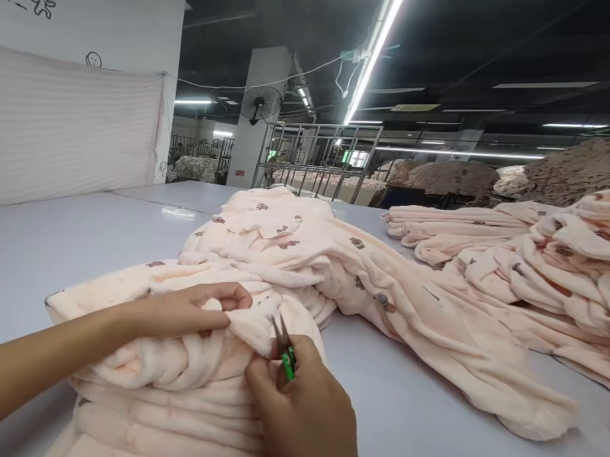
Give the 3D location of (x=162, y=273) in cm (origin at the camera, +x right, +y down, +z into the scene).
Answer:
(-17.9, 8.7, 30.6)

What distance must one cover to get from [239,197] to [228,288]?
404mm

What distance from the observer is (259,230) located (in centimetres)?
47.3

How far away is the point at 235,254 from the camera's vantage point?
407 millimetres

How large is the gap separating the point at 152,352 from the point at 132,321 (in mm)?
46

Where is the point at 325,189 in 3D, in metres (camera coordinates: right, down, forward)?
(0.254, -0.670, 3.618)

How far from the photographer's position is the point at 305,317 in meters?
0.385

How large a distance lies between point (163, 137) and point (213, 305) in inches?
81.07

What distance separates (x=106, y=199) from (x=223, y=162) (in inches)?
159.26

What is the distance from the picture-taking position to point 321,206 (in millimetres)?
674

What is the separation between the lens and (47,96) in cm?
66.2

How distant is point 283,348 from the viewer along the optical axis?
0.780 feet

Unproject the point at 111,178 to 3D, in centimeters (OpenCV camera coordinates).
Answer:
(-117.0, -41.3, 126.6)

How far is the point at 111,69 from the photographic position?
0.952 metres

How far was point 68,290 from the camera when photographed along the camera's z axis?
227mm

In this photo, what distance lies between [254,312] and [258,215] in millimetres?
337

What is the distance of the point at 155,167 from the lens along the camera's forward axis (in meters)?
1.801
